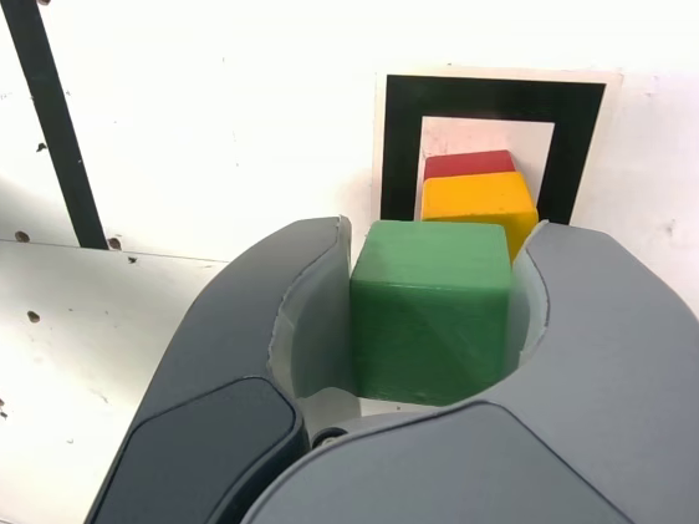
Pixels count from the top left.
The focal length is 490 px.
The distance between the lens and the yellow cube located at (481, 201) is 17.7 centimetres.
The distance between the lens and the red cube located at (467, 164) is 22.0 centimetres.
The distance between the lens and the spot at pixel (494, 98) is 22.4 centimetres.
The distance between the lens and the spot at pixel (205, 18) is 22.6 centimetres.
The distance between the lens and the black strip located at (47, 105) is 26.0 centimetres.
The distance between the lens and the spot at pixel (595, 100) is 21.7 centimetres.
